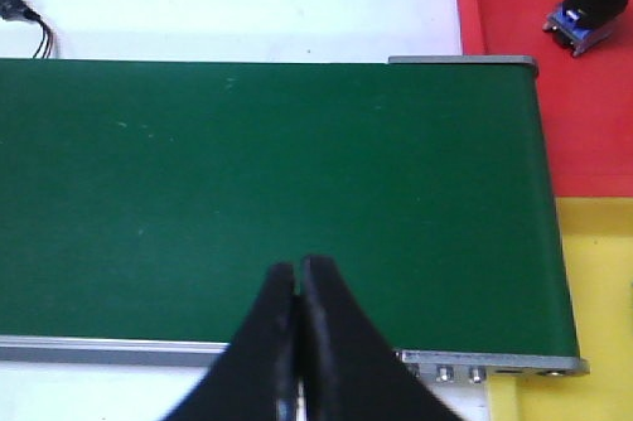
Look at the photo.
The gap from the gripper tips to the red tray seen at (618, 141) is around thirteen inches.
